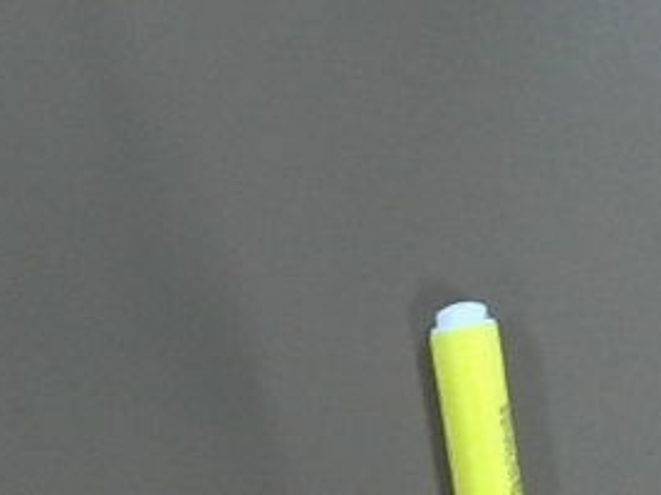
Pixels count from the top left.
(1) Not the pixel distance, the real one: how far is the spot at (172, 285) from the spot at (295, 40)? A rough figure will do.
Solution: 7cm
(2) The spot at (337, 417) from the spot at (659, 384), distance? A rough figure will do.
Solution: 8cm
(3) Is distance camera to the spot at (337, 417) smaller than 70cm? Reply YES or NO.
Solution: YES
(4) The spot at (659, 384) — depth? A rough figure will do.
Solution: 27cm
(5) What's the distance from my viewpoint to the spot at (97, 394)? A rough figure will do.
Solution: 27cm
(6) i need the depth for the spot at (417, 38)
A rough figure will do.
Solution: 29cm
